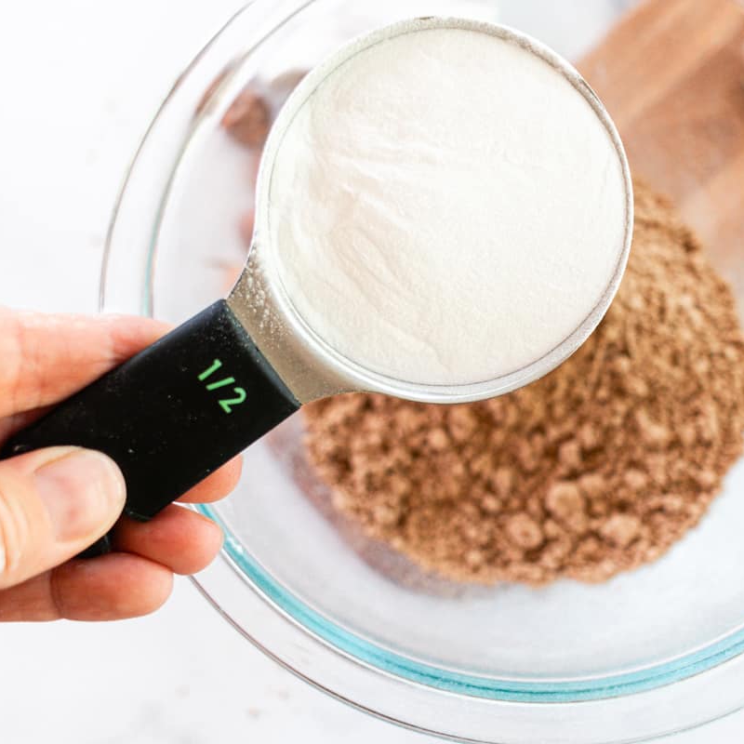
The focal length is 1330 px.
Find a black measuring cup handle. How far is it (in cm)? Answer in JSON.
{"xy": [171, 412], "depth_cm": 25.5}
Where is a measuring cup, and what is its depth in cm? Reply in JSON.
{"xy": [266, 344], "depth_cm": 25.7}
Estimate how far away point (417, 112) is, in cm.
26.2
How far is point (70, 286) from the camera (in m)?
0.329
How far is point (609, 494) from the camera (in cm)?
30.5
